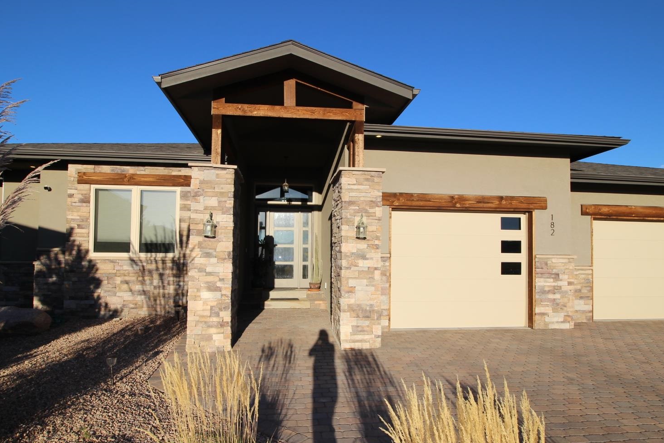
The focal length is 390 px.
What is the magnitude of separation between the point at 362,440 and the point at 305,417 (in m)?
0.69

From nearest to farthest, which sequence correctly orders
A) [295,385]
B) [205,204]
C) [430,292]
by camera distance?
[295,385], [205,204], [430,292]

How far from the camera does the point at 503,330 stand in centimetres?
800

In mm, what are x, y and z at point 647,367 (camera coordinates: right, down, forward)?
(4498, 2092, 5575)

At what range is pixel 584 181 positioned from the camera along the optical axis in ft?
28.9

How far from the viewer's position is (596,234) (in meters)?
9.12

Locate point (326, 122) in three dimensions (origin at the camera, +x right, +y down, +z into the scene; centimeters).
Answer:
(-11, -187, 766)

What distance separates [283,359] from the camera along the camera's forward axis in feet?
18.3

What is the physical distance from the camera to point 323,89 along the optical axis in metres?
6.79

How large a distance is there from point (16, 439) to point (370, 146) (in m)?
6.92

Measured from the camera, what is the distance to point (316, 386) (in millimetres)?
4557

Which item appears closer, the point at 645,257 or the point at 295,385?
the point at 295,385

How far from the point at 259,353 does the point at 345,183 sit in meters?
2.97

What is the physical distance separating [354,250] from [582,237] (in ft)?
19.4

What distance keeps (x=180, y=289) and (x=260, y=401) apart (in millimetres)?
5685

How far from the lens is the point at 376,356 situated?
588 cm

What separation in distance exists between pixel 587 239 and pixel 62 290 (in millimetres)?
11881

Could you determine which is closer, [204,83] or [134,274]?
[204,83]

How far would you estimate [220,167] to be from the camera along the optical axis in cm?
624

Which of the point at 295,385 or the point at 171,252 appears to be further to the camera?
the point at 171,252

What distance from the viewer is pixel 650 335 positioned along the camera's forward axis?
301 inches

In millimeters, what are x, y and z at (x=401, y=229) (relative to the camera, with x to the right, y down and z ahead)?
(1393, 179, 8023)

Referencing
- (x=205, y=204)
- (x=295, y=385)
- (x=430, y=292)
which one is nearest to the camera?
(x=295, y=385)
